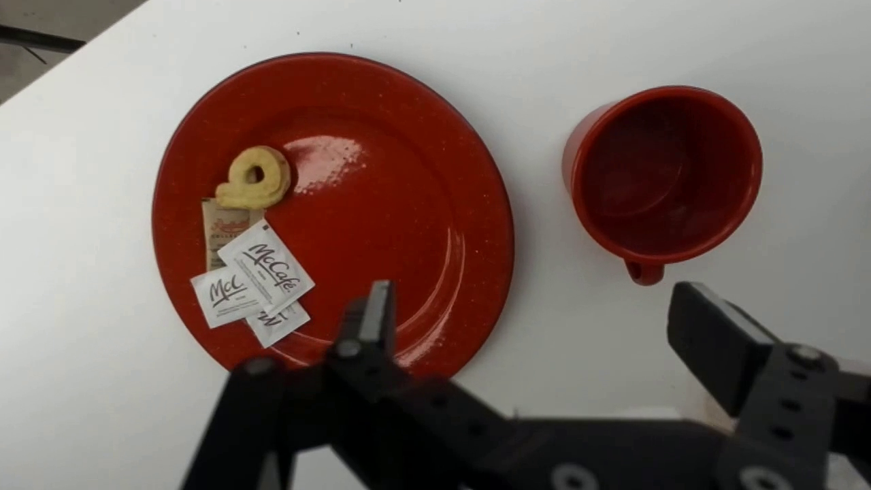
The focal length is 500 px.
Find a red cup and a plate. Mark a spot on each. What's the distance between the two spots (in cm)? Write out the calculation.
Red cup: pixel (663, 150), depth ≈ 33.5 cm
Plate: pixel (391, 211), depth ≈ 36.4 cm
Offset in the image plane ≈ 18.9 cm
Depth offset = 36.4 - 33.5 = 2.9 cm
Distance = √(offset in the image plane² + depth offset²) = √(18.9² + 2.9²) = 19.1 cm
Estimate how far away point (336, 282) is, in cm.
38.3
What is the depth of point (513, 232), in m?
0.342
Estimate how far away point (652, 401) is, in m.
0.393
